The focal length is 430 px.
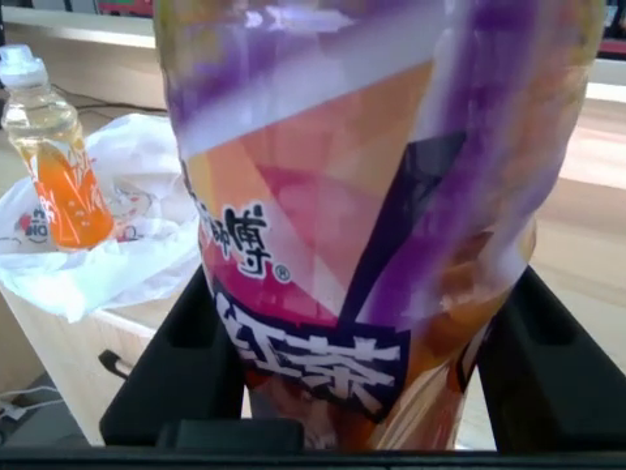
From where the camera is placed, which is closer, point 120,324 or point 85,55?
point 120,324

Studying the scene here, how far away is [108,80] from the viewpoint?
2.997 feet

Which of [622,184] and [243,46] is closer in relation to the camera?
[243,46]

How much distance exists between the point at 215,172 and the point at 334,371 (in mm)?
39

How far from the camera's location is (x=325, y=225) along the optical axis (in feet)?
0.196

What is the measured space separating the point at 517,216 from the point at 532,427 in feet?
0.118

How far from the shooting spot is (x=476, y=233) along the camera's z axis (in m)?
0.063

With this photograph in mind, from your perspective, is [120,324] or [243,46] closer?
[243,46]

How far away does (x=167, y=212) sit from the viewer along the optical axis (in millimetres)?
574

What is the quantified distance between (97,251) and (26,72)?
17.6 centimetres

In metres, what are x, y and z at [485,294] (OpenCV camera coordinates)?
(0.029, 0.010, 0.072)

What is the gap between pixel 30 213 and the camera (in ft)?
1.677

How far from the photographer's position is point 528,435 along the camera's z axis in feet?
0.236

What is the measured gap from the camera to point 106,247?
38.6 centimetres

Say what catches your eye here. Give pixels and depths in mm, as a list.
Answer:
- tea bottle [367, 195]: 57 mm

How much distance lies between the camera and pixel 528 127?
57 millimetres

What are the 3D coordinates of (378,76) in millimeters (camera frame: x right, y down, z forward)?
(8, -18, 49)

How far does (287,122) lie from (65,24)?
3.142 feet
